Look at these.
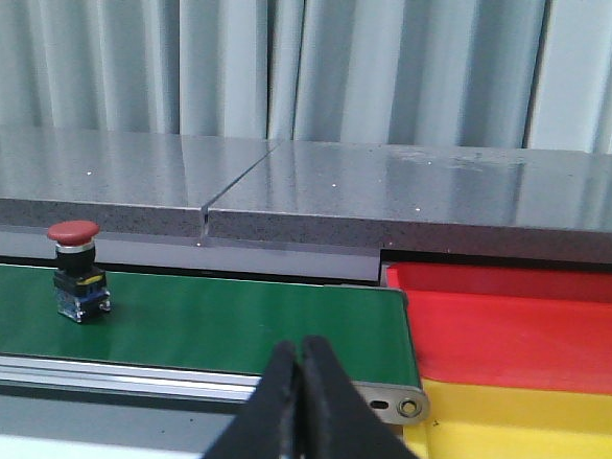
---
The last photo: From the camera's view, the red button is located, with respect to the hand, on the left.
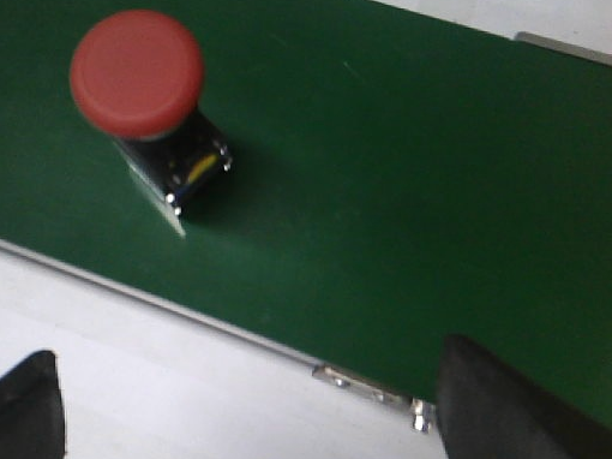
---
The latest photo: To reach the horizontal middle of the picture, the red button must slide right.
